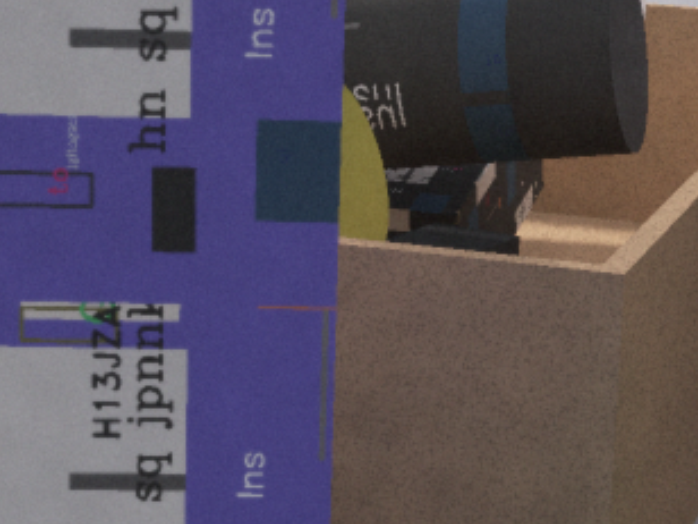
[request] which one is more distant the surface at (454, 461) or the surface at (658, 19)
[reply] The more distant is the surface at (658, 19).
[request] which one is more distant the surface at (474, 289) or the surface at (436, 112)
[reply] The more distant is the surface at (436, 112).
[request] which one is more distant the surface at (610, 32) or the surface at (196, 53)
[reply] The more distant is the surface at (610, 32).
